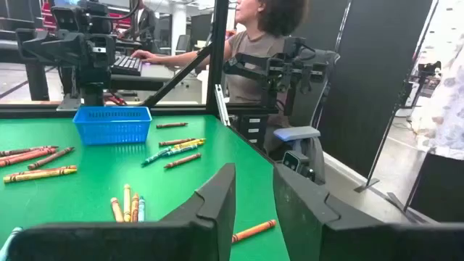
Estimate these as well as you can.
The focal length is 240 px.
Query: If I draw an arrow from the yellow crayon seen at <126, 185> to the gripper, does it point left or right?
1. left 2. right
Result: 2
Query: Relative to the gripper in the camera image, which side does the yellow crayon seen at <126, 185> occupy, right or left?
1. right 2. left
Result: 2
